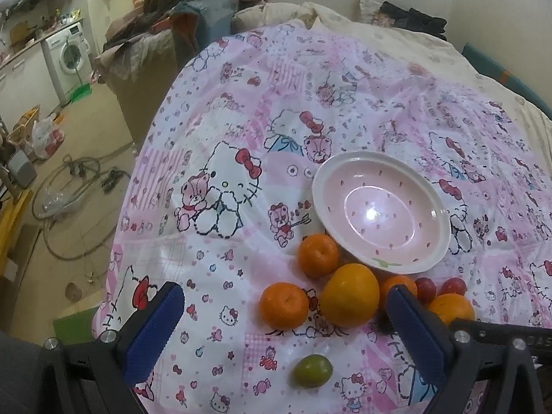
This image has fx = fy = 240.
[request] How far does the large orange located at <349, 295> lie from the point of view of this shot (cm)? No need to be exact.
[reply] Roughly 19 cm from the viewpoint.
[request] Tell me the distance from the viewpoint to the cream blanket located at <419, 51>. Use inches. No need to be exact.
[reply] That's 34 in.
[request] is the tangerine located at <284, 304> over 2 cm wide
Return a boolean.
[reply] True
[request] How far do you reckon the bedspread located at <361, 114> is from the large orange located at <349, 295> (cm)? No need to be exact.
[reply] 36 cm or so.
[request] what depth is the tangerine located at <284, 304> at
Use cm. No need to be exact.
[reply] 19 cm.
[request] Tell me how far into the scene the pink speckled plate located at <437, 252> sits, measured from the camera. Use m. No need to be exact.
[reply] Estimated at 0.25 m.
